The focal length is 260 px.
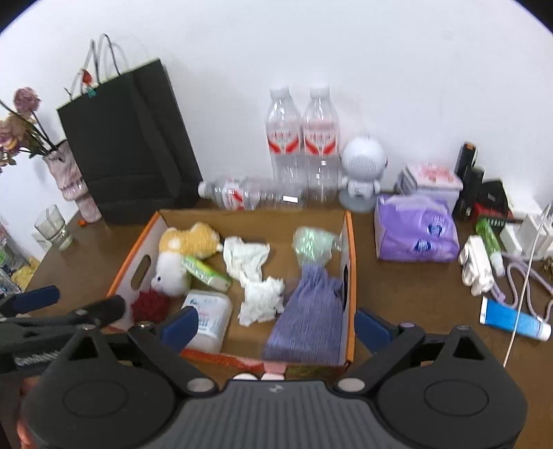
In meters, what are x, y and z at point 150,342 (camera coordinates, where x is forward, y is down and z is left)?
(0.074, 0.031, 0.042)

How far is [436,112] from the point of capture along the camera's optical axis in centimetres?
35.1

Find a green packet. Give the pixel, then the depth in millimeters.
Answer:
(205, 272), 343 millimeters

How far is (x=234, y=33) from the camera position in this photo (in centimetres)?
31.2

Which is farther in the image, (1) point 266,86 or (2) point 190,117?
(2) point 190,117

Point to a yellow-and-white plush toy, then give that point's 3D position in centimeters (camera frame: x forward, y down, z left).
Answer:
(180, 255), at (37.8, 1.1, 14.8)

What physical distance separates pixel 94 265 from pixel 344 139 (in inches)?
22.67

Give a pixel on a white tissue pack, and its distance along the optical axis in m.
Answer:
(211, 317), 0.302 m

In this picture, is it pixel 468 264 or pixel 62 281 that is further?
pixel 62 281

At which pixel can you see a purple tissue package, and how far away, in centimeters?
[414, 227], 33.8 centimeters

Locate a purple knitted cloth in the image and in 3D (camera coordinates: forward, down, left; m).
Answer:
(307, 321), at (0.291, 0.085, -0.036)

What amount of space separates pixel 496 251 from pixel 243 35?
0.555 m

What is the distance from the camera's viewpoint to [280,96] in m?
0.365

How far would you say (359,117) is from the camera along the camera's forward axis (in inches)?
15.74

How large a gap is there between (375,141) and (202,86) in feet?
1.082

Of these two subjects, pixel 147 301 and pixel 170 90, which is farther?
pixel 170 90

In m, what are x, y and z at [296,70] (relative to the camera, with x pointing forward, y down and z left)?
(0.355, -0.298, -0.033)

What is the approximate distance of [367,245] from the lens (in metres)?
0.407

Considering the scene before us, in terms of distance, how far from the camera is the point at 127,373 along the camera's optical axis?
0.177 ft

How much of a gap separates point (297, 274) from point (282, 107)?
0.894 feet

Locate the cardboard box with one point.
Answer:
[349,276]

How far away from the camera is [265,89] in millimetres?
390

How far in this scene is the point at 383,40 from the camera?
0.281 m
